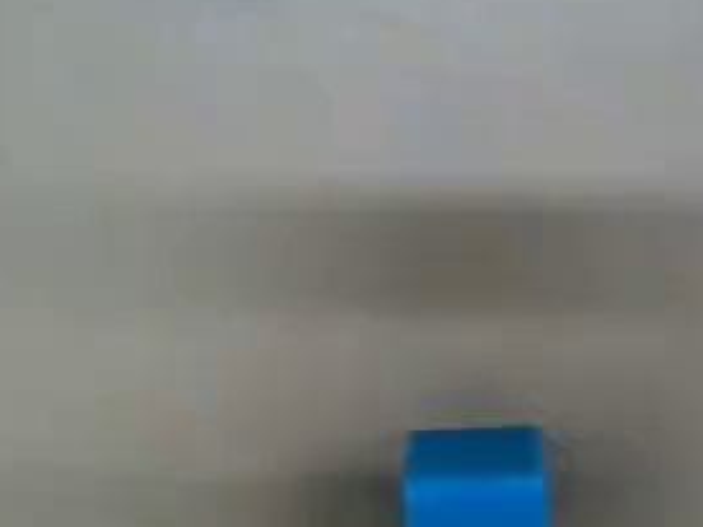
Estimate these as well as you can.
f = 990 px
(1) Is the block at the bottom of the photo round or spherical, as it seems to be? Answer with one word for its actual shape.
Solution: Boxy
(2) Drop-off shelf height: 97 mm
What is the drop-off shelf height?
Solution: The drop-off shelf height is 97 mm.
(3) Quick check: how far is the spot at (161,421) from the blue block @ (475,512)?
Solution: about 3.7in
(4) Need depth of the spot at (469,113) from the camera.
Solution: about 10.0in
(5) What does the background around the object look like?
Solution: It is a plain, blurry, greyish surface with a darker band across it.
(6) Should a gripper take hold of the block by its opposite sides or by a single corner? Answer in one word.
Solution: Sides
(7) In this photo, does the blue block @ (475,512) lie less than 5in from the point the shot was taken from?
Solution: no
